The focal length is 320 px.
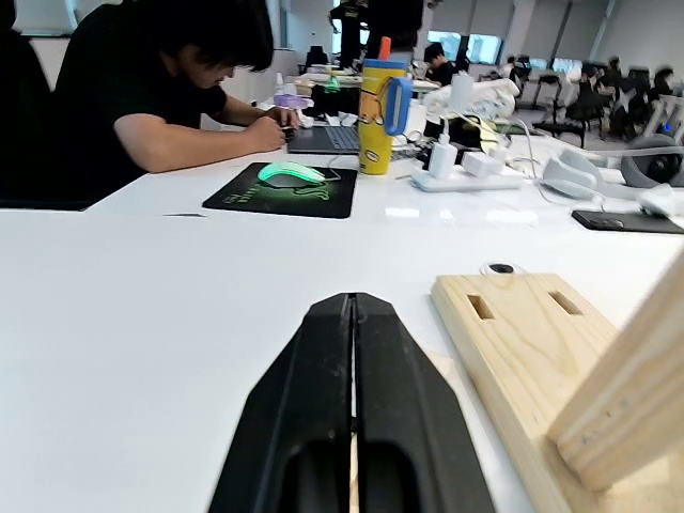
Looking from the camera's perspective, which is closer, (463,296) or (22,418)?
(22,418)

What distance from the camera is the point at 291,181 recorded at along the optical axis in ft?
2.00

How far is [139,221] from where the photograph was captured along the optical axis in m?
0.45

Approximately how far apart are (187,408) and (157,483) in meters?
0.05

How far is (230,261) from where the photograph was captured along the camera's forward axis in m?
0.38

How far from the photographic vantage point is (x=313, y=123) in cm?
107.6

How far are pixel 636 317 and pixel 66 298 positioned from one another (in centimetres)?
42.4

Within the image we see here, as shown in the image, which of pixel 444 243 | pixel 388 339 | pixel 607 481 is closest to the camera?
pixel 388 339

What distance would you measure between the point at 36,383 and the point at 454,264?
0.40 m

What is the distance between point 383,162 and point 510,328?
1.695 ft

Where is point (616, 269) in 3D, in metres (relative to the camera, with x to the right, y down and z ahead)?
(0.333, -0.014, 0.404)

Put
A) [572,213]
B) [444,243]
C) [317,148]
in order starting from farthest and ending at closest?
[317,148] → [572,213] → [444,243]

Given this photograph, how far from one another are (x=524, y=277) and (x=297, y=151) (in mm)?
653

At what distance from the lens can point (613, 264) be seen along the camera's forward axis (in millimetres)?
414

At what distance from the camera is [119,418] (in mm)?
211

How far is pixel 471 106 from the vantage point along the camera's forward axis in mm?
1390

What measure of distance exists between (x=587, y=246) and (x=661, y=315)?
40.0cm

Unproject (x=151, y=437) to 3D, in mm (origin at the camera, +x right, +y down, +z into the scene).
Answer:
(-123, 98, 202)

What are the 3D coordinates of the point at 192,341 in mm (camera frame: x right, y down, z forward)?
(-130, 51, 270)

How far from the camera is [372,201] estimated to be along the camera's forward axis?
569mm

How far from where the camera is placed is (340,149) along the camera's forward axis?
83.3 centimetres

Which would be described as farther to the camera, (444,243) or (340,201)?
(340,201)

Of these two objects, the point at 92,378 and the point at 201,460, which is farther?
the point at 92,378
